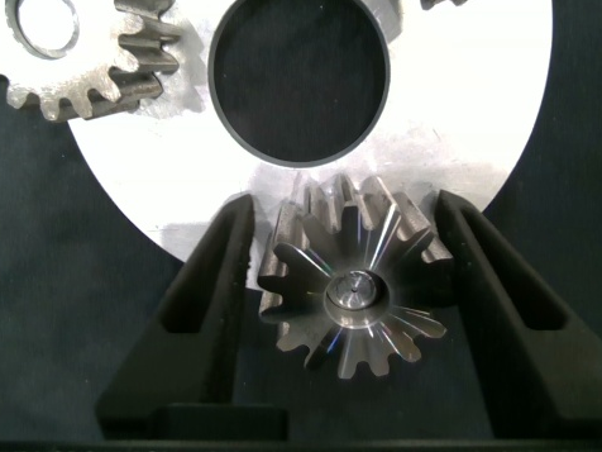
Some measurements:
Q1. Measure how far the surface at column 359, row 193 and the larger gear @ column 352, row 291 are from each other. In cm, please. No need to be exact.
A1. Approx. 3 cm.

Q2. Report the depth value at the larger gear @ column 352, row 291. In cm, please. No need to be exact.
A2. Approx. 11 cm.

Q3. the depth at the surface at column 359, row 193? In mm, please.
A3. Approx. 122 mm.

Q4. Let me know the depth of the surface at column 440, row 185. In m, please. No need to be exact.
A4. Approx. 0.12 m.

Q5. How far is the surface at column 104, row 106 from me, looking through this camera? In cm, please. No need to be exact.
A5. Approx. 10 cm.

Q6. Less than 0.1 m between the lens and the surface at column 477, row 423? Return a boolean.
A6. False

